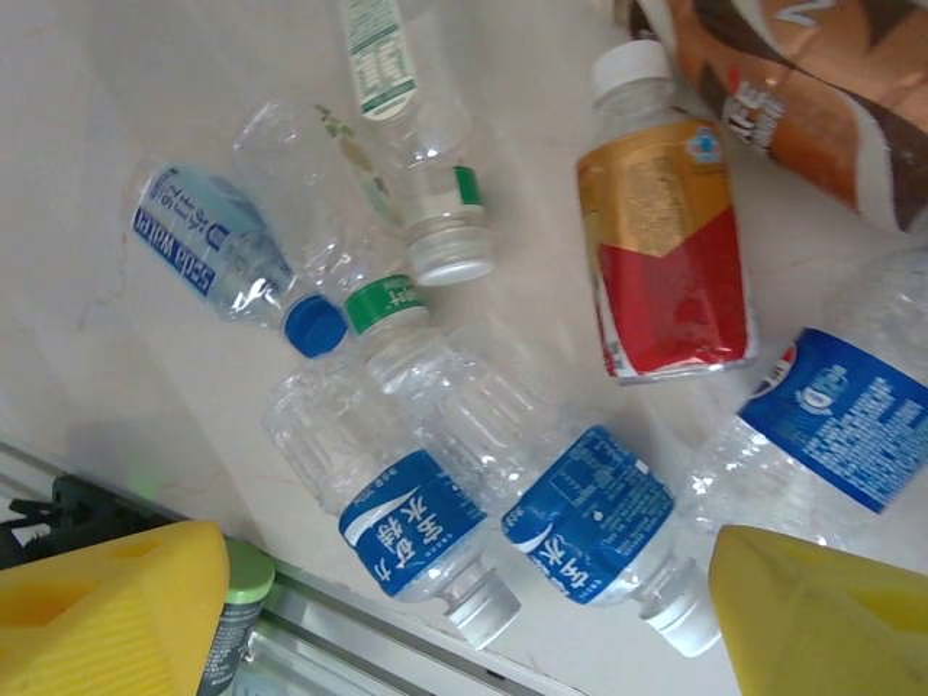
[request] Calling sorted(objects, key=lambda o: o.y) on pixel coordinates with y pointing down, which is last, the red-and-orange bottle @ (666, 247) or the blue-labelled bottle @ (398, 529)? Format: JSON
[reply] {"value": "the blue-labelled bottle"}
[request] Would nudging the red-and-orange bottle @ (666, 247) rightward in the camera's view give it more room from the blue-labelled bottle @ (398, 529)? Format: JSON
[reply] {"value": "yes"}
